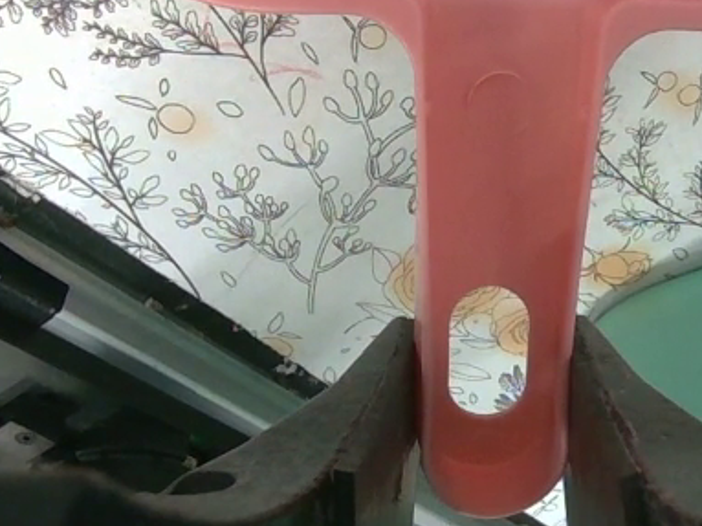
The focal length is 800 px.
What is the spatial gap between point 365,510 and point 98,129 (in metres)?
0.159

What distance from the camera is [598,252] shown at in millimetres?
248

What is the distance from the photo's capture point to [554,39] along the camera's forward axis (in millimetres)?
98

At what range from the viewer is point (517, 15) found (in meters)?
0.098

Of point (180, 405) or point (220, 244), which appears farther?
point (180, 405)

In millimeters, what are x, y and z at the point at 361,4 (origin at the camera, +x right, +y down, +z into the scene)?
(2, -33, 102)

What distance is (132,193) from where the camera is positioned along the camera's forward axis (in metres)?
0.229

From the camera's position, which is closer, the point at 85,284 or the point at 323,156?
the point at 323,156

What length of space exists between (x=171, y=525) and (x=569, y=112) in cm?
7.8

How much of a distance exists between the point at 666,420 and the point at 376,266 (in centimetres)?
16.5

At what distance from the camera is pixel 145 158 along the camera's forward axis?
0.722 ft

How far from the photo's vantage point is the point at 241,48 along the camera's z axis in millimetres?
198

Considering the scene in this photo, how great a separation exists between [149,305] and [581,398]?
0.196 m

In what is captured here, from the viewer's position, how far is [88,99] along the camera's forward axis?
0.208 m

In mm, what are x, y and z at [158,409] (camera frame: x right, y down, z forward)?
(-63, 49, 285)

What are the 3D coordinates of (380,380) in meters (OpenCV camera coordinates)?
(0.004, 0.016, 0.109)

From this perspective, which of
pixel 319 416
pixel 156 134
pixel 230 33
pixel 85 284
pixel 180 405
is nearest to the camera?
pixel 319 416

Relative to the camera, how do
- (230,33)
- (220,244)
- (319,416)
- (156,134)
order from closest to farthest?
(319,416)
(230,33)
(156,134)
(220,244)

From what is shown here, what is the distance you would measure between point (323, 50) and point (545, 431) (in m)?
0.113

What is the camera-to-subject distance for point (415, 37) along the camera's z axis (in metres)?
0.101

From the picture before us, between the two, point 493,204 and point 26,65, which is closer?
point 493,204

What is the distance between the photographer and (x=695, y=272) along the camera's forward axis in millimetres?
251

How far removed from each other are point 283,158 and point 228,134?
16mm
